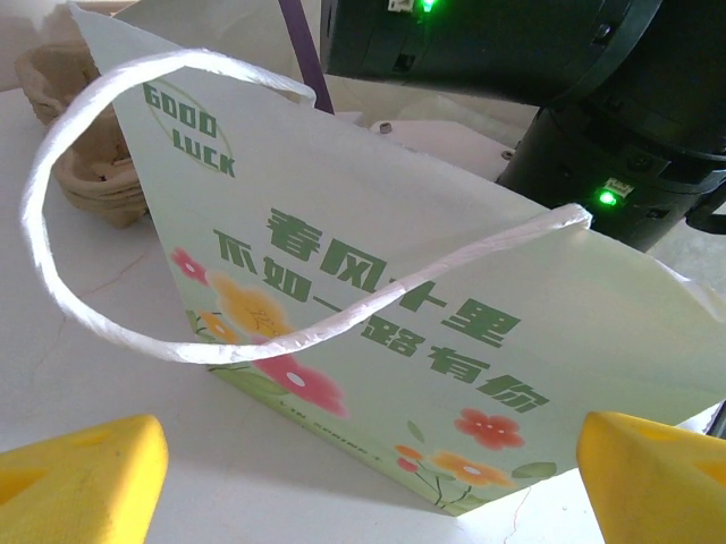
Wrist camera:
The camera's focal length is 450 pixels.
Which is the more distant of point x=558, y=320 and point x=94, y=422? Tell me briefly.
Looks like point x=94, y=422.

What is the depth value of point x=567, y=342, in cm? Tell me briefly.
Close to 12.1 centimeters.

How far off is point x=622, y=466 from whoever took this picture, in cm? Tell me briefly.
Around 7.9 centimeters.

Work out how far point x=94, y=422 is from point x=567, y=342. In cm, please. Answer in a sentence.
They're about 30.9 centimeters apart.

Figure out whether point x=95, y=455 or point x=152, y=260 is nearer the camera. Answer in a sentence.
It's point x=95, y=455.

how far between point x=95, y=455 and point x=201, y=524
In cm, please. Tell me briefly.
Best guess: 24.5 centimeters.

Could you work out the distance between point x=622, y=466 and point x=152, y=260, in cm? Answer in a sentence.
My estimate is 38.1 centimeters.

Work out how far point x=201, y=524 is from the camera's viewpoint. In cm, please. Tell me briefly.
Roughly 27.5 centimeters from the viewpoint.

